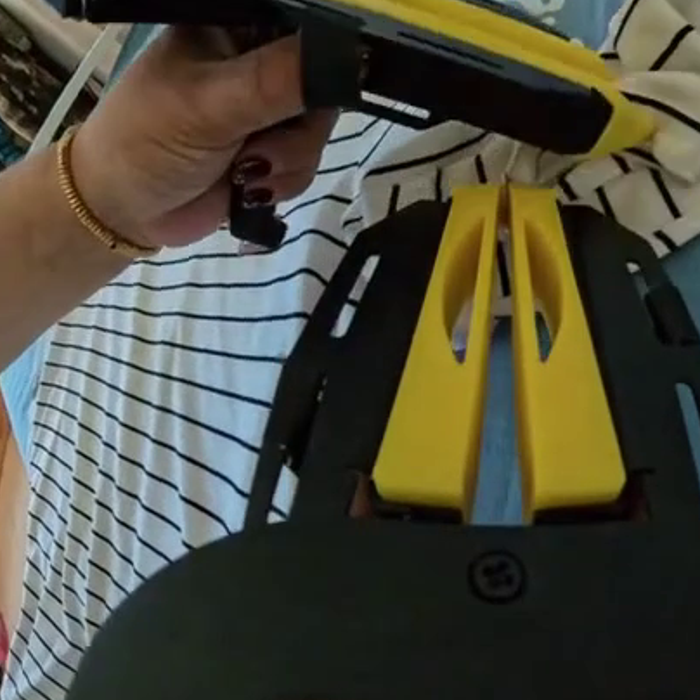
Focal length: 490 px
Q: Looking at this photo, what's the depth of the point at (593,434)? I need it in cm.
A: 6.6 cm
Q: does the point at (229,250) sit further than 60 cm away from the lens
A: no
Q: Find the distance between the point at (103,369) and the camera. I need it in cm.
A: 53.1 cm
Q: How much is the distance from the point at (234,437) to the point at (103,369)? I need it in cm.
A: 27.0 cm
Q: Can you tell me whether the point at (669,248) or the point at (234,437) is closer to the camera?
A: the point at (669,248)
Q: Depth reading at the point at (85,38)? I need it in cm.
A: 189.1 cm
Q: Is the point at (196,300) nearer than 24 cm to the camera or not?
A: no
